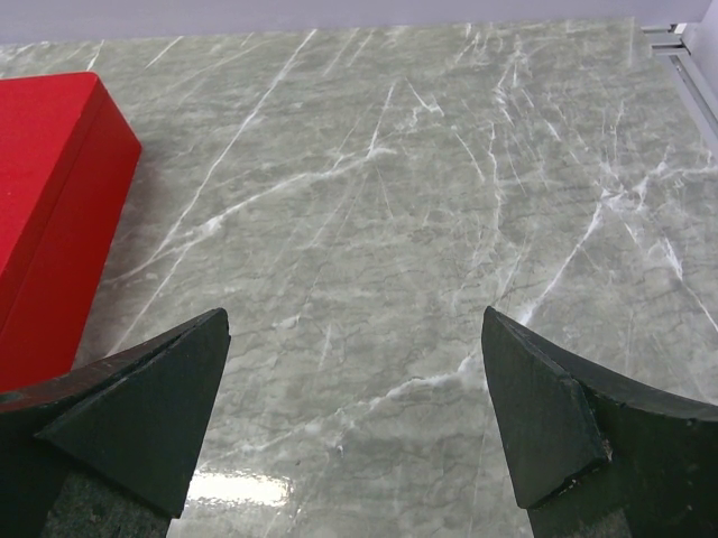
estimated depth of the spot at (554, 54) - 41 centimetres
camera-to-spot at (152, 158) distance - 37 centimetres
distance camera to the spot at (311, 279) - 29 centimetres
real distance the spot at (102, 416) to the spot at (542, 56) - 45 centimetres
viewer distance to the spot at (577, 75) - 39 centimetres
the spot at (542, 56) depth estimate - 41 centimetres
